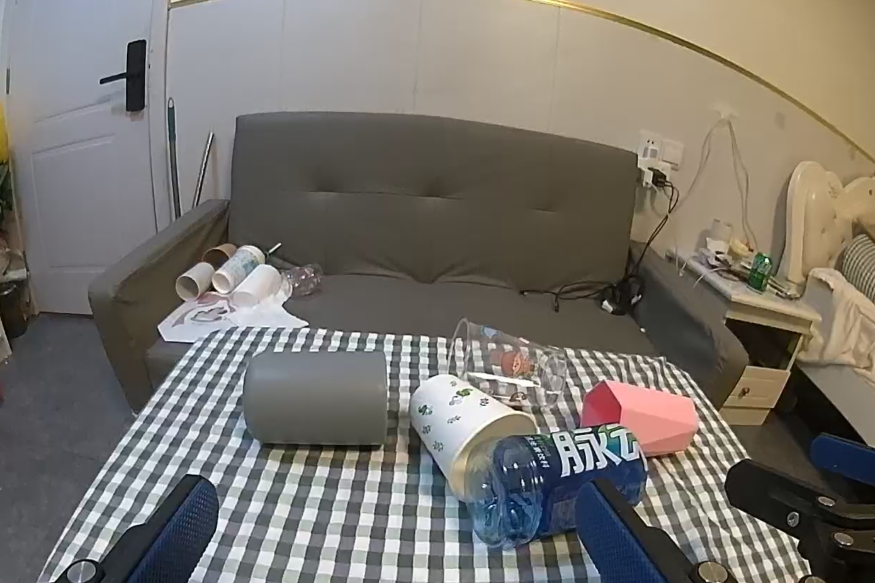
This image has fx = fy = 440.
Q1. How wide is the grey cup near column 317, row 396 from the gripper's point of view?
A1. The physical width of the grey cup near column 317, row 396 comes out to 7 cm.

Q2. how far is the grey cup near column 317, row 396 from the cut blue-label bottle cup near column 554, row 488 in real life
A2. The distance from the cut blue-label bottle cup near column 554, row 488 to the grey cup near column 317, row 396 is 17 cm.

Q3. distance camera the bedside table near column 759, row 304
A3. The camera is separated from the bedside table near column 759, row 304 by 90 cm.

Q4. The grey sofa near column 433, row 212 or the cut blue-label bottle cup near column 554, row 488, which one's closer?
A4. Weighing the cut blue-label bottle cup near column 554, row 488 against the grey sofa near column 433, row 212 for camera distance, the nearer is the cut blue-label bottle cup.

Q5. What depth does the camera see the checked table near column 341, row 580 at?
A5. The camera sees the checked table near column 341, row 580 at a depth of 23 cm.

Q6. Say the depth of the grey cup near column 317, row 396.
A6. Looking through the camera, the grey cup near column 317, row 396 is about 30 cm away.

